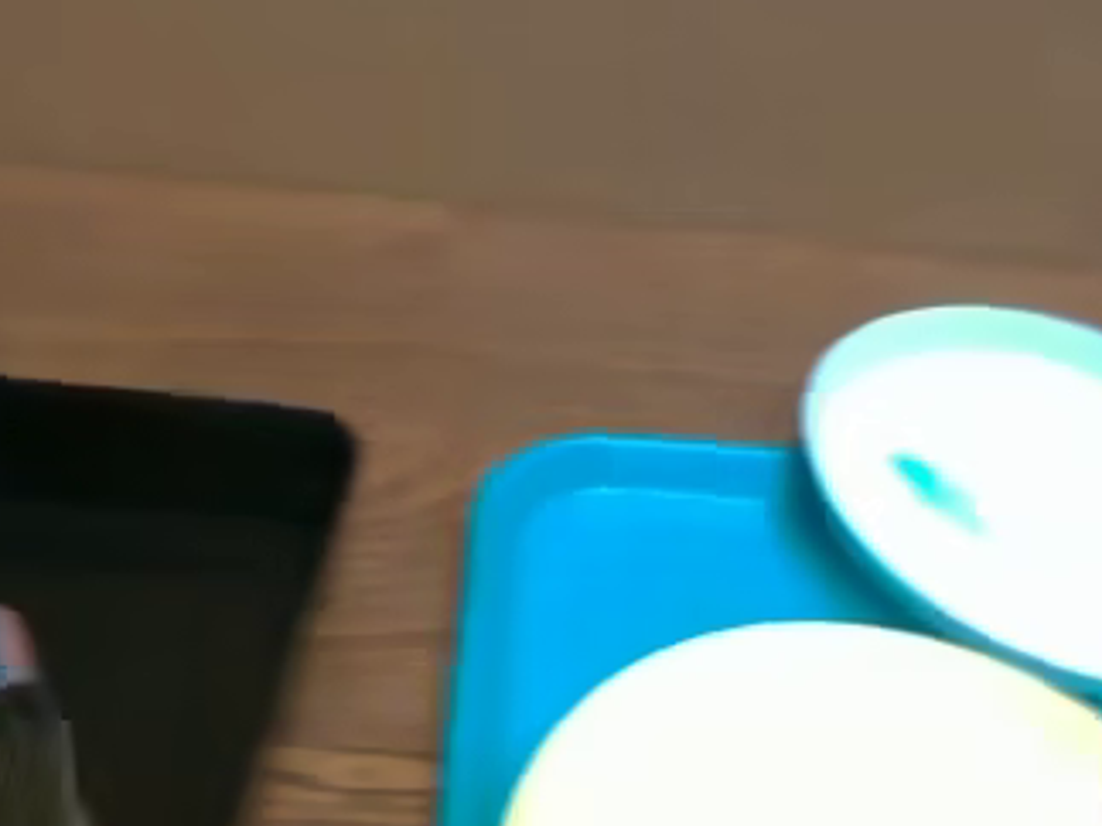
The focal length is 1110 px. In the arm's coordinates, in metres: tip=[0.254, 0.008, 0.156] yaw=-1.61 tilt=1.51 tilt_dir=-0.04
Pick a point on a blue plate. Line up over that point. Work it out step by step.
Blue plate: at (649, 540)
Going straight down, the gripper lands: below the image
Error right in the image: about 0.028 m
Error up in the image: about 0.231 m
Image right, in the arm's axes = (cos(yaw), sin(yaw)) = (cos(-1.61), sin(-1.61)) = (-0.039, -0.999)
Image up, in the arm's axes = (-sin(yaw), cos(yaw)) = (0.999, -0.039)
Move = error right * image right + error up * image up = 0.028 * (-0.039, -0.999) + 0.231 * (0.999, -0.039) = (0.230, -0.037) m
Target = tip + move = (0.254, 0.008) + (0.230, -0.037) = (0.484, -0.029) m
Distance to move = sqrt(0.230^2 + (-0.037)^2) = 0.233 m
Lined up before the move (within 0.02 m)? 0.233 >= 0.02, so no
